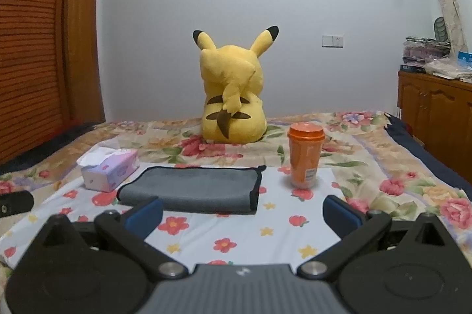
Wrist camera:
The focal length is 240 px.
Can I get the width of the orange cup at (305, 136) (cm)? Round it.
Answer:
Around 6 cm.
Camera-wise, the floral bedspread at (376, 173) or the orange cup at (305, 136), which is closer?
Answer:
The orange cup.
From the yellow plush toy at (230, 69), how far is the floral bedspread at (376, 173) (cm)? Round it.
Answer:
Around 55 cm.
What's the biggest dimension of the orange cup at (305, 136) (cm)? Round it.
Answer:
Around 15 cm.
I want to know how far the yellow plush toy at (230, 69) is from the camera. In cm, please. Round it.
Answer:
Around 78 cm.
